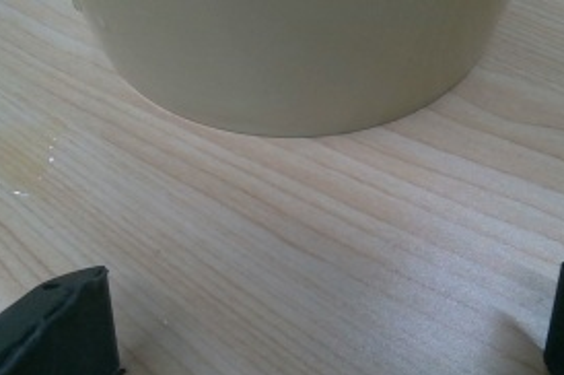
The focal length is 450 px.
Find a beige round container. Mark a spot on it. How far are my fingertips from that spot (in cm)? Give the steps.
Where the fingertips would meet: at (326, 273), depth ≈ 11.2 cm
Beige round container: at (268, 66), depth ≈ 10.3 cm
Ahead = object depth − fingertip depth = 10.3 − 11.2 = -0.9 cm
Right of the fingertips ≈ -1.4 cm
Down from the fingertips ≈ -4.8 cm
Total distance = √(ahead² + right² + down²) = √((-0.9)² + (-1.4)² + (-4.8)²) = 5.1 cm
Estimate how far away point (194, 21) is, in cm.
9.5
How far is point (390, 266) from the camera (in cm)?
10.7
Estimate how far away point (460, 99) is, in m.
0.131
